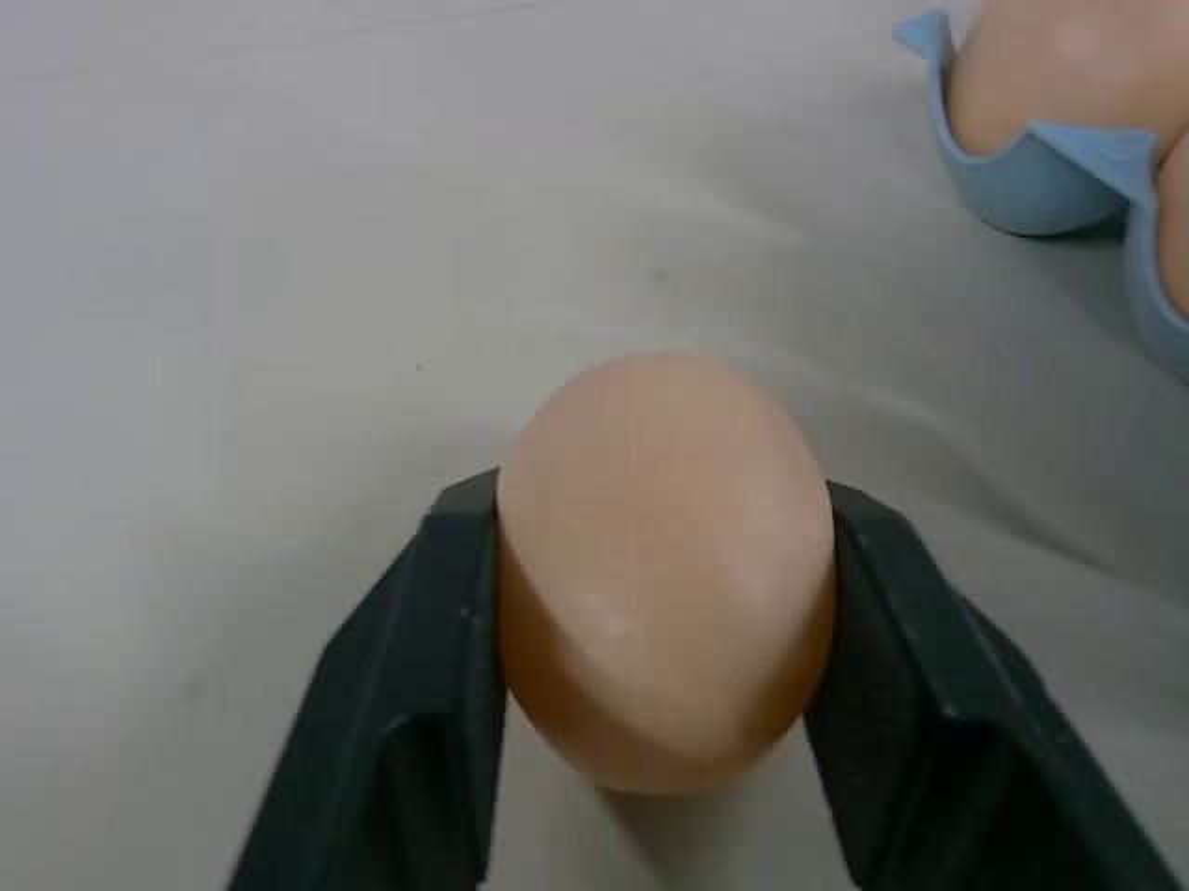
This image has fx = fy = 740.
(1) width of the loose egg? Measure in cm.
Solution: 3.4 cm
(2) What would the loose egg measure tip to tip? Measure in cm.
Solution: 4.8 cm
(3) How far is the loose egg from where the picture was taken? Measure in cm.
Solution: 6.9 cm
